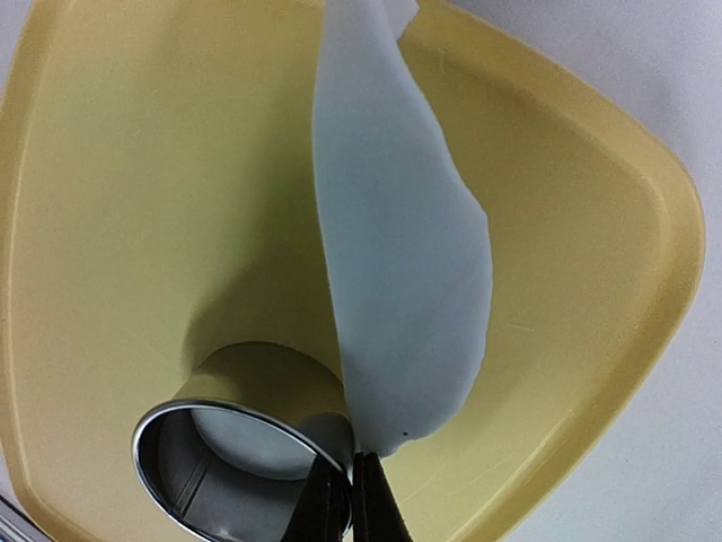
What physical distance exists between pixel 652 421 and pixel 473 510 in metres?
0.08

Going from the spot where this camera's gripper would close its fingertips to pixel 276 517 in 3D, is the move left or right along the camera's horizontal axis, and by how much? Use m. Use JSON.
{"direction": "left", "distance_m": 0.025}

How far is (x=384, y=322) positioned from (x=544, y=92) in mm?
72

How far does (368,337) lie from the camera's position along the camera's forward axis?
97 mm

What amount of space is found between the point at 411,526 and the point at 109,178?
0.16 meters

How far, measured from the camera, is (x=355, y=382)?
0.10 m

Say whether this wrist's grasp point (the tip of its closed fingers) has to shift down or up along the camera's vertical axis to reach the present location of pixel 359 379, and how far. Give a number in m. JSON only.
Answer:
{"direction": "up", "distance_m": 0.023}

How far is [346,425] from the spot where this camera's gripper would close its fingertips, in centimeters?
1.2

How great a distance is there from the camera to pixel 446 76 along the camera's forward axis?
8.5 cm

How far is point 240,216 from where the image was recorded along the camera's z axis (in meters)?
0.10

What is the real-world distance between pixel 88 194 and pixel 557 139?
13.6cm

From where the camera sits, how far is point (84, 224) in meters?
0.10

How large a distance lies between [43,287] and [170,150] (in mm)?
77

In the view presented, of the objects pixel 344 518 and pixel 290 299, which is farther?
pixel 290 299

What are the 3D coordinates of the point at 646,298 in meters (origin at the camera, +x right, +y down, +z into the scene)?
(0.090, 0.008, 0.096)

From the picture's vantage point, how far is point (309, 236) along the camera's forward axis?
0.10 meters

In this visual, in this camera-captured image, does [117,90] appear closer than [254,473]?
Yes

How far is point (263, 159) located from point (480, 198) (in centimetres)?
5.6

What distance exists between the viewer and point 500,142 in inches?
3.49

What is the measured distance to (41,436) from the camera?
5.42 inches

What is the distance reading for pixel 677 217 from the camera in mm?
87

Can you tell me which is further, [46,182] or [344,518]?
[46,182]

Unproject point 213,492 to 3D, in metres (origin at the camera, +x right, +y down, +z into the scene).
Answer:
(-0.043, 0.068, 0.102)

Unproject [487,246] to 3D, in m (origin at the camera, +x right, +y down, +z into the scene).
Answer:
(0.034, -0.006, 0.094)

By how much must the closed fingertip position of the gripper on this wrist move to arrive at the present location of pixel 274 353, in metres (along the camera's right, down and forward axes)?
(-0.024, -0.028, 0.012)
